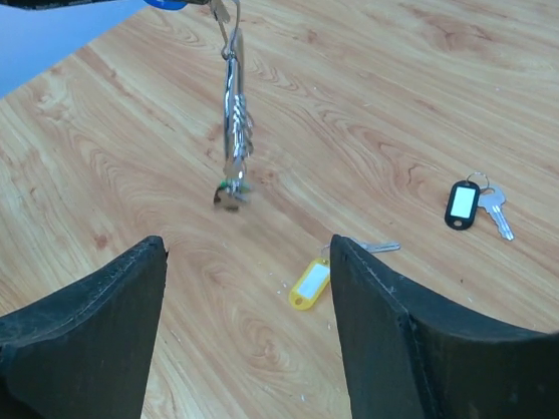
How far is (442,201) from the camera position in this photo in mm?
374

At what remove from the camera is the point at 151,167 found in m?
0.454

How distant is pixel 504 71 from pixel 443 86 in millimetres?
62

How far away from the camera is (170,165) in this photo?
0.451 metres

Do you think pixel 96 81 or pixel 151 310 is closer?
pixel 151 310

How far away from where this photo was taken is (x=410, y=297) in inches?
3.68

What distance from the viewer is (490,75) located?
447 millimetres

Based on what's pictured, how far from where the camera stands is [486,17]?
0.501 meters

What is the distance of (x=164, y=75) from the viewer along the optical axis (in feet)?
1.781

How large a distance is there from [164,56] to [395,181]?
0.364 m

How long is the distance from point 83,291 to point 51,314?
0.045 feet

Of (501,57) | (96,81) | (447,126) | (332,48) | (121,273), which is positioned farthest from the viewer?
(96,81)

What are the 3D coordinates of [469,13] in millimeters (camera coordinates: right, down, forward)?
(221, -230, 510)

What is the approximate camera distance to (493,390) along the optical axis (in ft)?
0.180

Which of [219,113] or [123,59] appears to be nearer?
[219,113]

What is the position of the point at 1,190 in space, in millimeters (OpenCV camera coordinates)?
(-322, -21, 474)

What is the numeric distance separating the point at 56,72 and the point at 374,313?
0.645 meters
